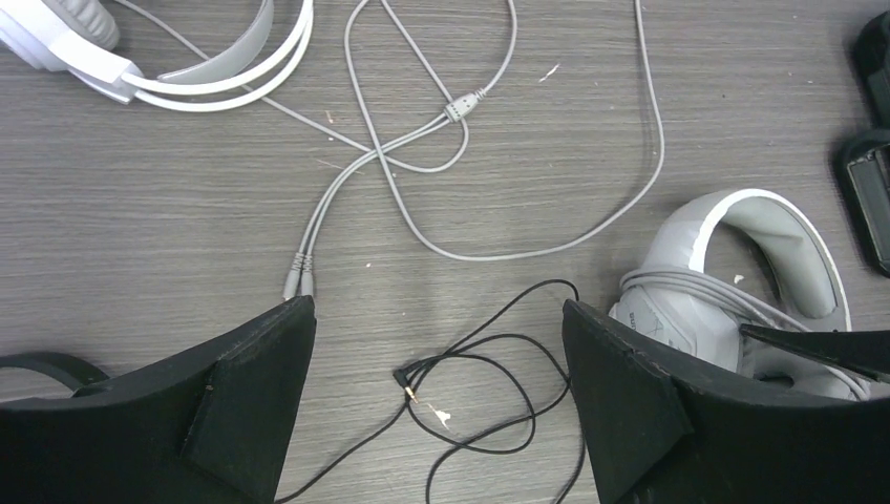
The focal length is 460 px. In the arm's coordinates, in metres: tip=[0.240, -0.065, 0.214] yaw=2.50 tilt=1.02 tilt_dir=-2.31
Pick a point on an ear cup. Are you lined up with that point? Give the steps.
Ear cup: pixel (93, 25)
Where the gripper would land if lowered straight down: (400, 315)
Error right in the picture ~ -0.197 m
Error up in the picture ~ 0.179 m
Picture right, in the arm's axes = (cos(yaw), sin(yaw)) = (cos(2.50), sin(2.50)) = (-0.801, 0.598)
Picture up, in the arm's axes = (-sin(yaw), cos(yaw)) = (-0.598, -0.801)
Move = error right * picture right + error up * picture up = -0.197 * (-0.801, 0.598) + 0.179 * (-0.598, -0.801) = (0.051, -0.261) m
Target = tip + move = (0.240, -0.065) + (0.051, -0.261) = (0.291, -0.326) m
Distance to move = sqrt(0.051**2 + (-0.261)**2) = 0.266 m
Lined up (within 0.02 m)? 0.266 >= 0.02, so no
